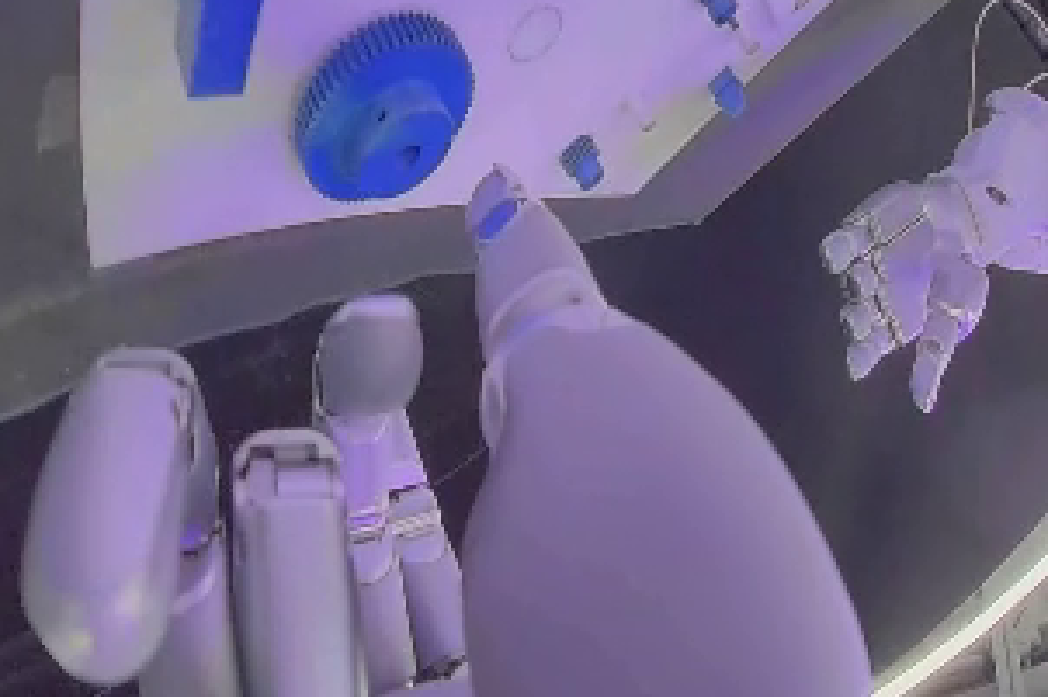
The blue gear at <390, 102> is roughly 58mm across.
